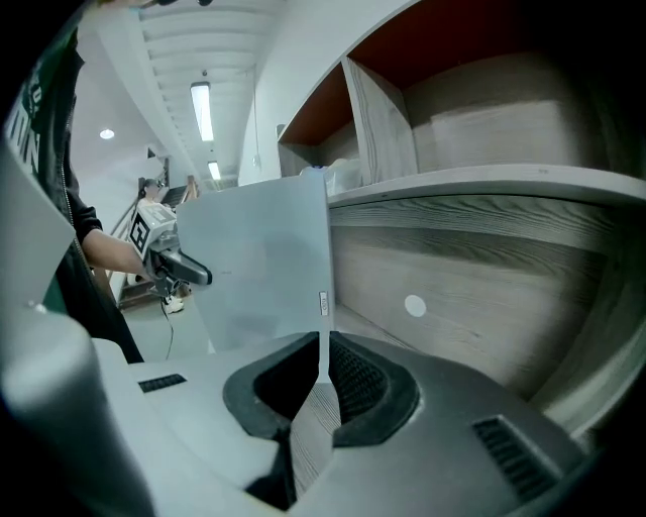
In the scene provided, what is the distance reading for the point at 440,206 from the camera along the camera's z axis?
19.4 cm

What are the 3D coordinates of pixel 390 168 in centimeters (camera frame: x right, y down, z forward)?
(8.8, -11.9, 17.8)

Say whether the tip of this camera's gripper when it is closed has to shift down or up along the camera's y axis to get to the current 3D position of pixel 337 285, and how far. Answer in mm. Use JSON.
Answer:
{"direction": "down", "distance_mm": 45}

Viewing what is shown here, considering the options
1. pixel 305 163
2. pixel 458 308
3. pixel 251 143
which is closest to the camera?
pixel 458 308

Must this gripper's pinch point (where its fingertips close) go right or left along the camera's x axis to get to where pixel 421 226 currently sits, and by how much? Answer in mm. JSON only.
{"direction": "right", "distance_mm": 176}

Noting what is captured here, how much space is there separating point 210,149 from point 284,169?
349.0 cm

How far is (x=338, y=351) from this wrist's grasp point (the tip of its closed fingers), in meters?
0.024

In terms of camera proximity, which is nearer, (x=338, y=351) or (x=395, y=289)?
(x=338, y=351)

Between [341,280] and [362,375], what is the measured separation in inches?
17.25

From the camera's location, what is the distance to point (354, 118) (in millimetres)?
150

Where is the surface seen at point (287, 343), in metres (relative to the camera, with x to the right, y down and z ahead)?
(-0.024, 0.056, 0.090)

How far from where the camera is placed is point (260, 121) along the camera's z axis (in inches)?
37.99

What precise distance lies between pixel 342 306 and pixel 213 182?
4.843 metres

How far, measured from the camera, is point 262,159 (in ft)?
3.548

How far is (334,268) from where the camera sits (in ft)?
1.718

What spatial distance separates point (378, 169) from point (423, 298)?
0.839ft

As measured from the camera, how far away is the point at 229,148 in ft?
8.092

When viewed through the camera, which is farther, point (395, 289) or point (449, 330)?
point (395, 289)

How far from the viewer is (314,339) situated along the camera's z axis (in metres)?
0.099

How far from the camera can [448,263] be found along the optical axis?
21.7cm

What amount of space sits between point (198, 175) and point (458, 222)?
4753mm

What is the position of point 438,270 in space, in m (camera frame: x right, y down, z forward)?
(0.204, 0.022, 0.235)

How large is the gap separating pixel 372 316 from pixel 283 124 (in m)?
0.627

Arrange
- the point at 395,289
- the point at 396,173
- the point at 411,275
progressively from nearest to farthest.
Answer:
the point at 396,173, the point at 411,275, the point at 395,289

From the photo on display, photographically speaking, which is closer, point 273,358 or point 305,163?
point 273,358

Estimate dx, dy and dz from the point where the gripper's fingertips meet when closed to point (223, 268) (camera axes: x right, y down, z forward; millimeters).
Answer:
(-134, -38, 85)

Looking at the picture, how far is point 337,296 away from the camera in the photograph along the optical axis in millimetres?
550
